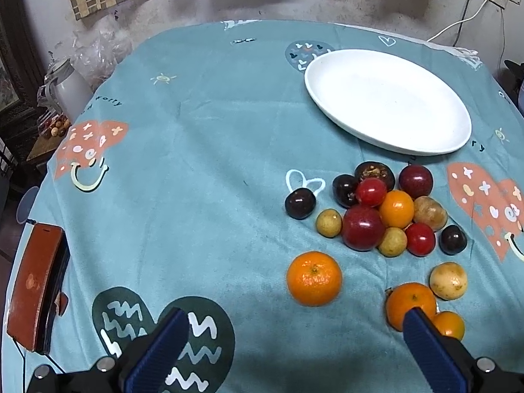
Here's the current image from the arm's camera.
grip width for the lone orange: 45 millimetres
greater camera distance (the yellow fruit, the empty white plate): the empty white plate
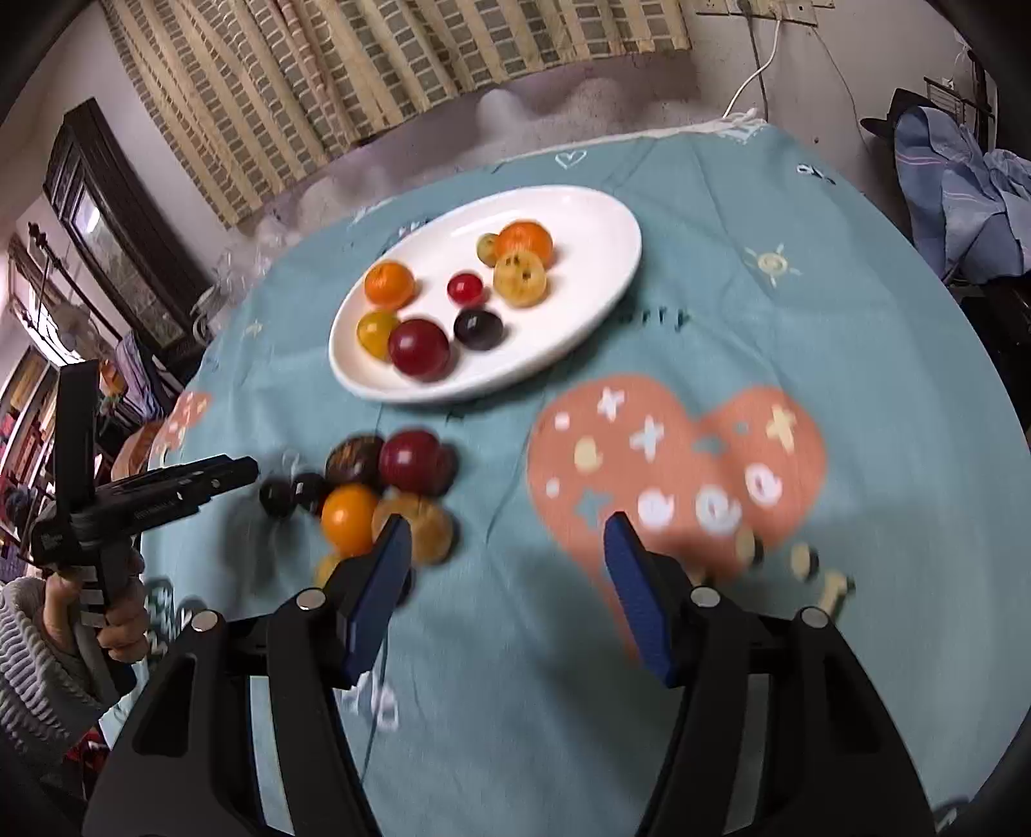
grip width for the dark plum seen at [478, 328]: 33 millimetres
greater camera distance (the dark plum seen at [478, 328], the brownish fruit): the dark plum
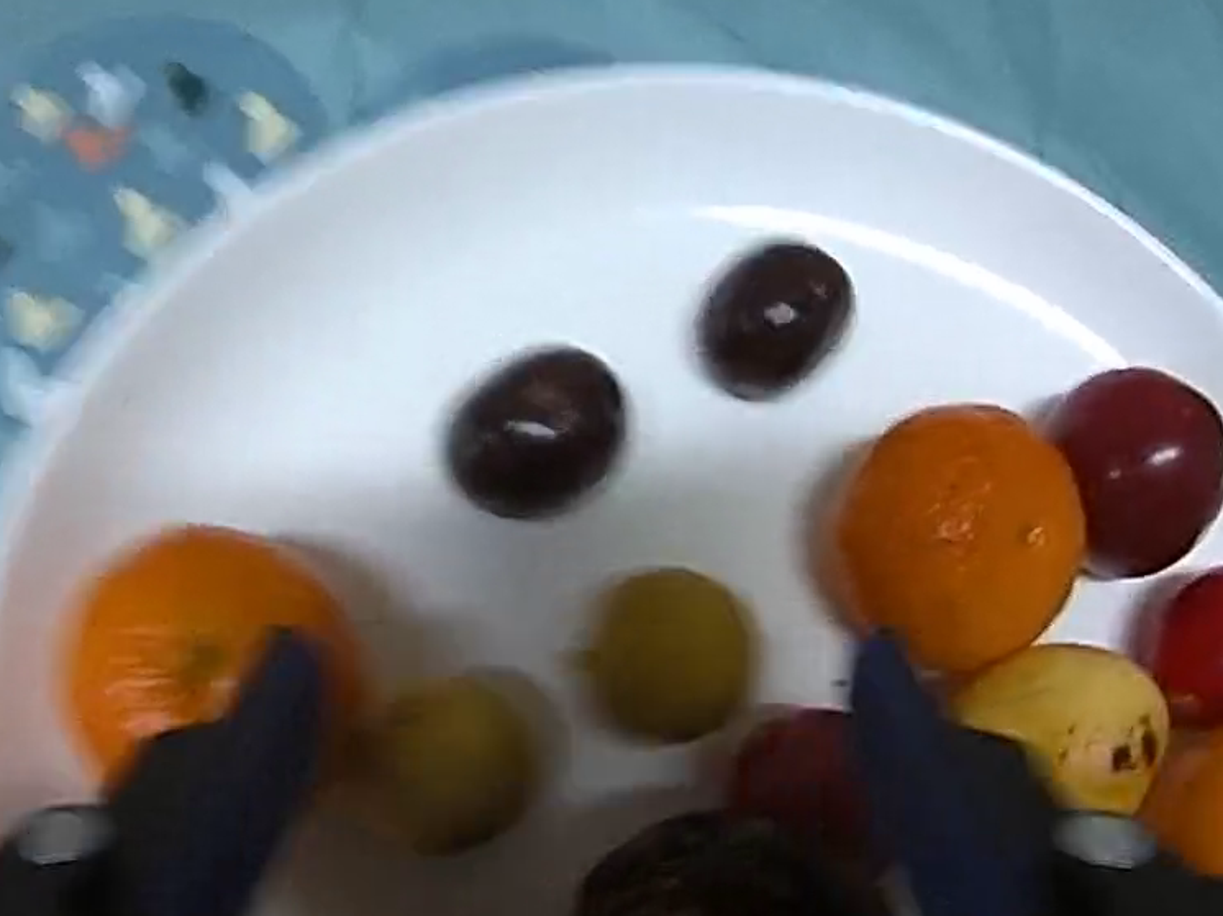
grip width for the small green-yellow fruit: 26 millimetres
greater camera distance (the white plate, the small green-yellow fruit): the white plate
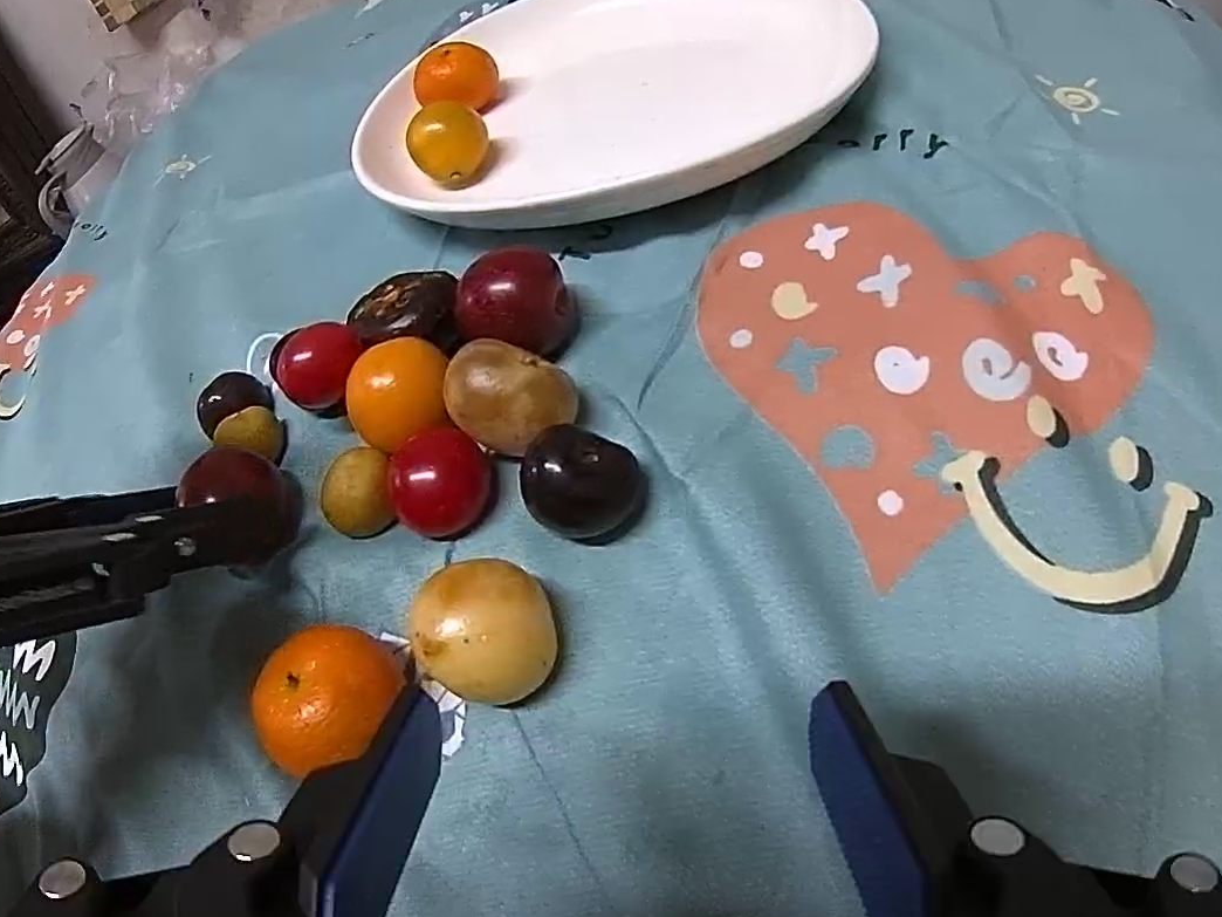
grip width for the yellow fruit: 36 millimetres
